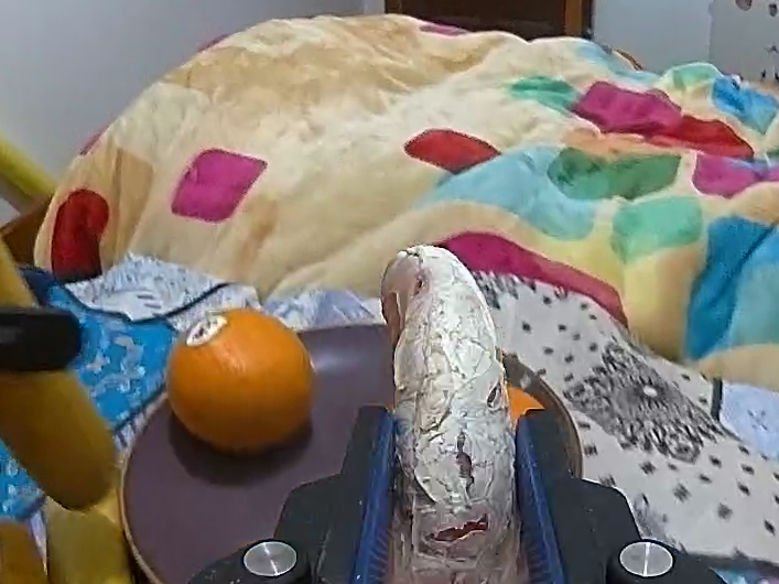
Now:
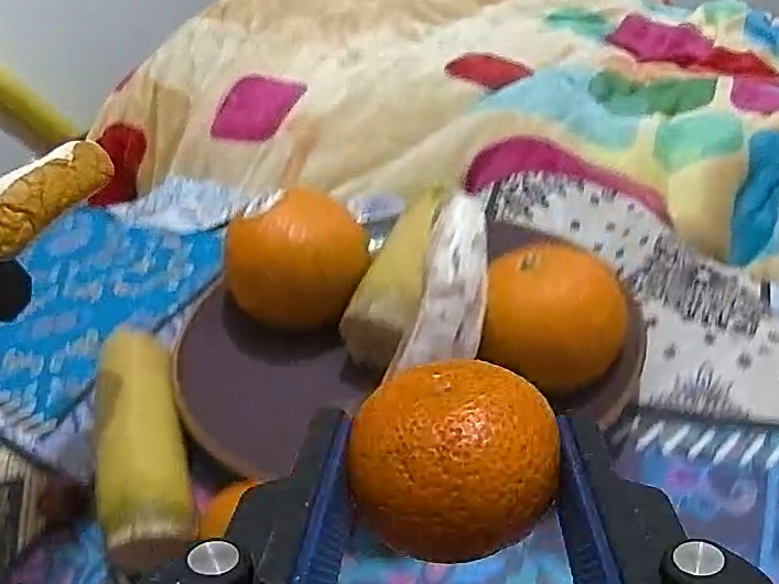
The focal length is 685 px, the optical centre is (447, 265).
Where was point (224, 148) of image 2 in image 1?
[183, 225]
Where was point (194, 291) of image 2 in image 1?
[145, 397]
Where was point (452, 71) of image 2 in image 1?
[412, 150]
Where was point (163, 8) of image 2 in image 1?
[135, 56]
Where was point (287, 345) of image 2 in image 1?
[232, 468]
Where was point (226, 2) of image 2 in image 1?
[190, 68]
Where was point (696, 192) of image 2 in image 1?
[652, 285]
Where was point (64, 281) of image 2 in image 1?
hidden
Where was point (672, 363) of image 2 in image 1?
hidden
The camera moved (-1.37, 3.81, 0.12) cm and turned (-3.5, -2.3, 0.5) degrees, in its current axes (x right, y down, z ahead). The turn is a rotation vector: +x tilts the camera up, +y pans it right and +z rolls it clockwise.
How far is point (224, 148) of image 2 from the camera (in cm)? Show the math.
Same point in image 1: (183, 225)
Lens distortion: too large to triangulate
Depth by eye ≈ 62.2 cm
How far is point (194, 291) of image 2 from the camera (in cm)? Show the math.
Same point in image 1: (145, 397)
Lens distortion: too large to triangulate
Depth by eye ≈ 34.9 cm
